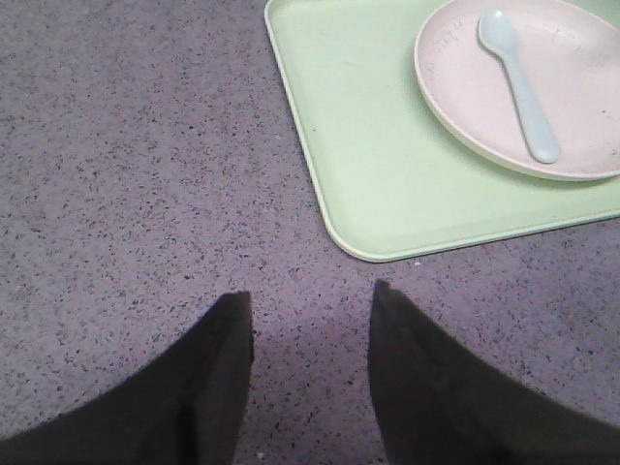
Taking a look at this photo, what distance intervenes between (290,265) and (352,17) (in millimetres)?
246

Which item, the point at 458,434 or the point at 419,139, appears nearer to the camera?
the point at 458,434

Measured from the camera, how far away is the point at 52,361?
257 mm

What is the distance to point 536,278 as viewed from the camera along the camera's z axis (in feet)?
1.004

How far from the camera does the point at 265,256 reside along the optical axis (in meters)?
0.299

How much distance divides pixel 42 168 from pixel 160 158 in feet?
0.249

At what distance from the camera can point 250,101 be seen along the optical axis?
14.40 inches

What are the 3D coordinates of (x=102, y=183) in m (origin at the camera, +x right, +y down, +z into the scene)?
(-0.139, -0.018, 0.317)

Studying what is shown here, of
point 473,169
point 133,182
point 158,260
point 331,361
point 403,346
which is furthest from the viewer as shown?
point 473,169

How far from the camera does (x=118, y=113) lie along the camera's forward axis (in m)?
0.349

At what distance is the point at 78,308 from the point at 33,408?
0.178 ft

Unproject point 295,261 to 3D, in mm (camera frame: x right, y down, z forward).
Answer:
(-9, 32, 298)

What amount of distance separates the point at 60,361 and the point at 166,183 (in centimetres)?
12.4

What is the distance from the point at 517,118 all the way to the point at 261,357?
0.857 feet

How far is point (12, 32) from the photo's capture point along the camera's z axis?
38.4cm

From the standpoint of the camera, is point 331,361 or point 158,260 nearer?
point 331,361

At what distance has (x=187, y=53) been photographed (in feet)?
1.270

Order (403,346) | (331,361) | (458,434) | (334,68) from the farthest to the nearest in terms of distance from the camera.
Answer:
(334,68) > (331,361) > (403,346) > (458,434)

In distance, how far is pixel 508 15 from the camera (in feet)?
1.377

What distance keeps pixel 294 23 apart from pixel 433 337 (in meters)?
0.375

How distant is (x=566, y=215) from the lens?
32.9 centimetres

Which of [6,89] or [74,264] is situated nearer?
[74,264]

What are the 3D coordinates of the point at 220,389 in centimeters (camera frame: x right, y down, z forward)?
(-1.6, 3.2, 8.5)
